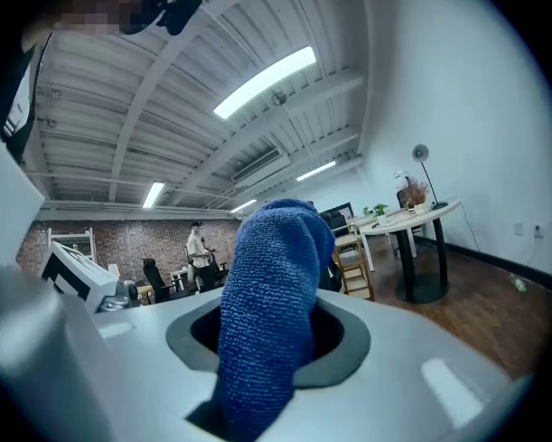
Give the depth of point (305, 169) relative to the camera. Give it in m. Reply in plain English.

From where the picture was taken, point (305, 169) is about 4.77 meters away.

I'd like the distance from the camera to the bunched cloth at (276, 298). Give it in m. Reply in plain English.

The camera is separated from the bunched cloth at (276, 298) by 0.06 meters.

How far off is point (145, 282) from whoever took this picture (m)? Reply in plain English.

From the lens, point (145, 282) is about 2.43 meters away.

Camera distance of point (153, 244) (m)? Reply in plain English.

Measured from the camera, point (153, 244) is 2.95 meters away.

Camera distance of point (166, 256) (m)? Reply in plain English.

The camera is separated from point (166, 256) by 3.20 meters.

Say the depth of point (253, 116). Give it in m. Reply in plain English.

The camera sees point (253, 116) at a depth of 2.01 meters.

